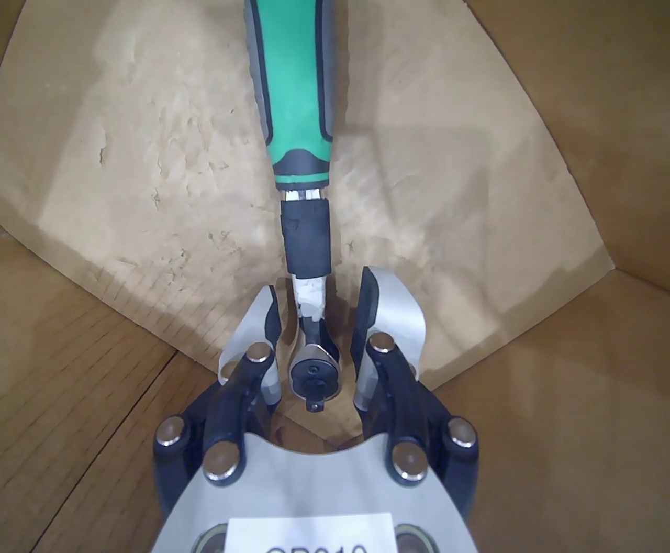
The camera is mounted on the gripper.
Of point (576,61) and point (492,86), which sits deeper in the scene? It's point (492,86).
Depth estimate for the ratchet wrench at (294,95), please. Around 7.8 centimetres.
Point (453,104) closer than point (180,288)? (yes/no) yes
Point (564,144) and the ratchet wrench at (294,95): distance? About 11.2 centimetres.
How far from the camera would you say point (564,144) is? 10.0 centimetres.
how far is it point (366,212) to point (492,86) About 7.2 centimetres, straight-line.
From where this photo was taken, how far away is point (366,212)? 12.0 centimetres or so.
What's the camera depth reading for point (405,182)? About 11.3 centimetres from the camera.
